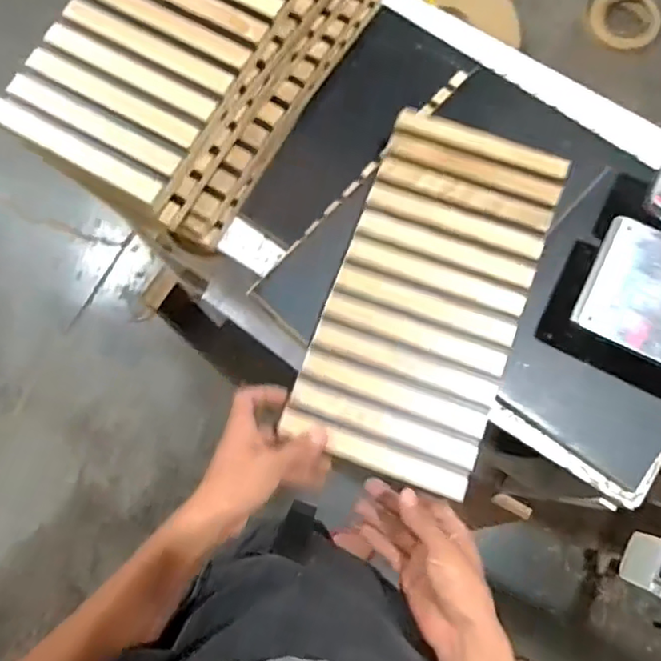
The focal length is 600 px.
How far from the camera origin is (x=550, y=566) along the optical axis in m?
1.353

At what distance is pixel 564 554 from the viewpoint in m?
1.357

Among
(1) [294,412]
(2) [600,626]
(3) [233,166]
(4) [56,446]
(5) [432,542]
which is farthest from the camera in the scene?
(4) [56,446]

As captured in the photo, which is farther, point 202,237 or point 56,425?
point 56,425

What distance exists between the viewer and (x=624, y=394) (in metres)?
0.640

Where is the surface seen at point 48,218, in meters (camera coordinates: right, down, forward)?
(-0.761, -0.303, 1.619)

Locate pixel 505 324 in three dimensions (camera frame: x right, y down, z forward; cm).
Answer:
(17.4, -0.6, 59.6)

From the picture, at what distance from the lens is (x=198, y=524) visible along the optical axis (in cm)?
48.7

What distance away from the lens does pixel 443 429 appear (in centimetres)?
57.4

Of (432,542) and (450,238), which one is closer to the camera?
(432,542)

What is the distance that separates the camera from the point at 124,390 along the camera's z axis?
1.518 metres

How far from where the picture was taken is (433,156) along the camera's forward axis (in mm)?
629

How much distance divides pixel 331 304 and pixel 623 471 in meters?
0.350

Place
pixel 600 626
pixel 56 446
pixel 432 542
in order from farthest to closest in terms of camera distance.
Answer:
pixel 56 446, pixel 600 626, pixel 432 542

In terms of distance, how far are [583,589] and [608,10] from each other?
1496 millimetres

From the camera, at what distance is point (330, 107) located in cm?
74.9

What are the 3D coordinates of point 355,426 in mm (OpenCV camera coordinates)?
(24, 92, 577)

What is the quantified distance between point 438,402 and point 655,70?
5.134 ft

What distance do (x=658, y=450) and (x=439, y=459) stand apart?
24.5 cm

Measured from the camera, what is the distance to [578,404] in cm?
64.1

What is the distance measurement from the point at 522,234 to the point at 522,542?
2.780 feet

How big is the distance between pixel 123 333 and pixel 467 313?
1.144 meters

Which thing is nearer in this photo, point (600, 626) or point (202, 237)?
point (202, 237)
